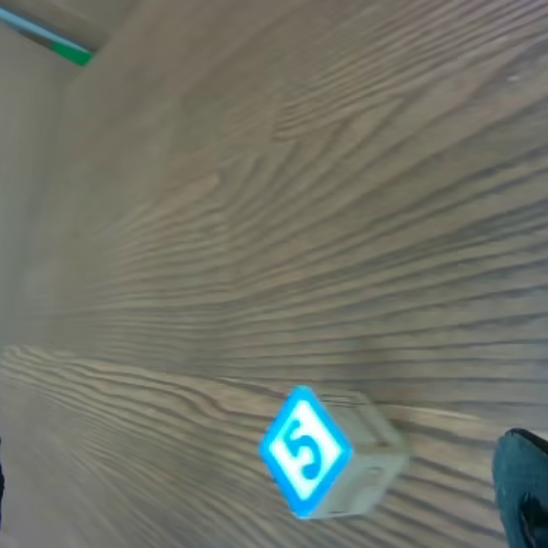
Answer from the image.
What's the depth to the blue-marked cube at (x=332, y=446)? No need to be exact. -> approx. 6 inches
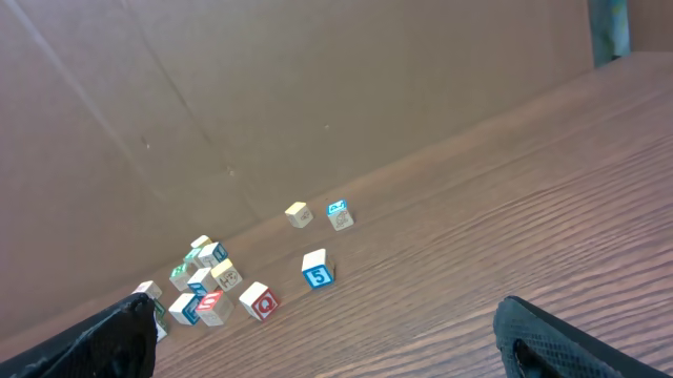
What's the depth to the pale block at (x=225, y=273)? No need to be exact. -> approx. 19 inches
